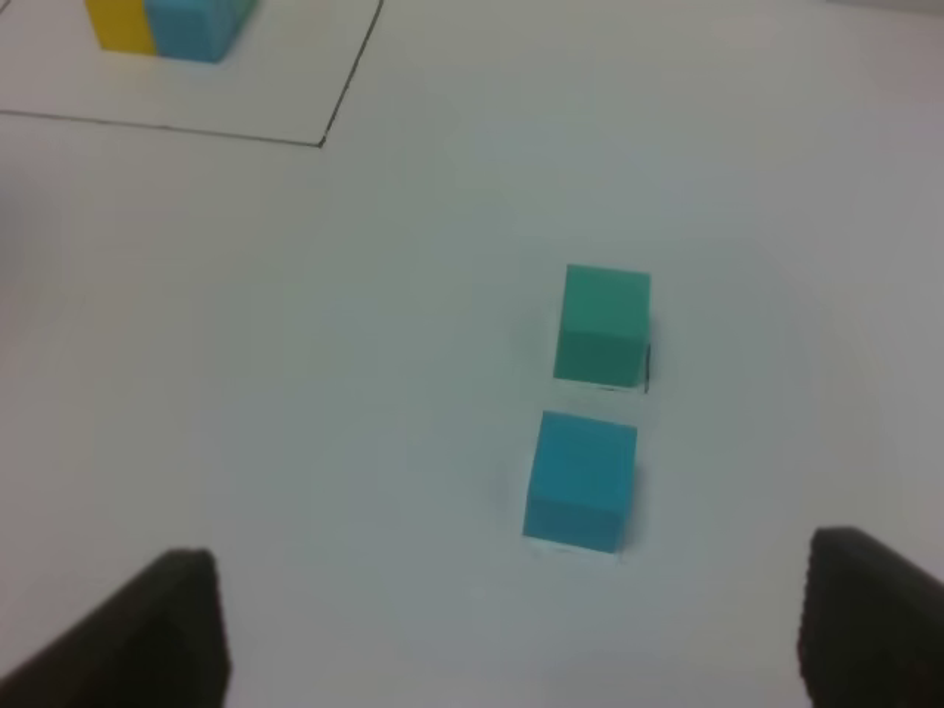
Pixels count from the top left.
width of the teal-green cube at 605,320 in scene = 3.9 centimeters
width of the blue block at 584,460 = 4.0 centimeters
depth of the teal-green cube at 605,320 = 41.0 centimeters
